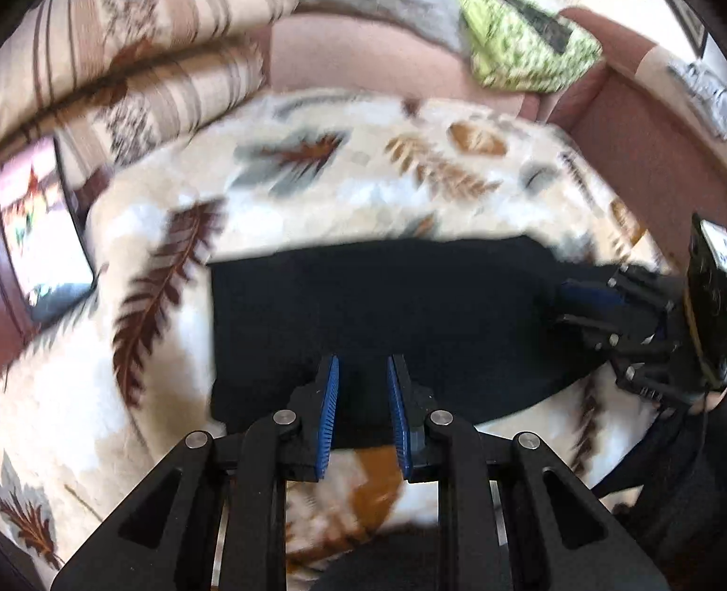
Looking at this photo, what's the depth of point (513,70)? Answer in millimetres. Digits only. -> 429
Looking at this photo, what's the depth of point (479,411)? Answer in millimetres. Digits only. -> 166
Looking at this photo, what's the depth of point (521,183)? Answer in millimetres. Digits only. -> 372
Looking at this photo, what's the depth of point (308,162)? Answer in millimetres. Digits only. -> 284
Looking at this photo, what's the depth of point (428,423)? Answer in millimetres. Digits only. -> 75
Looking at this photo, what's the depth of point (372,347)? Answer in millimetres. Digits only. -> 169
